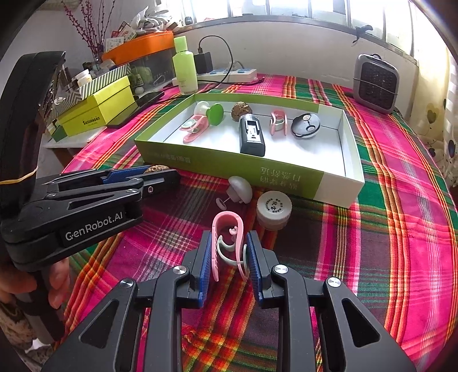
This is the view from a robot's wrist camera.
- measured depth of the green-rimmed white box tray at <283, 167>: 5.2 in
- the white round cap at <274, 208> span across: 1.0 in
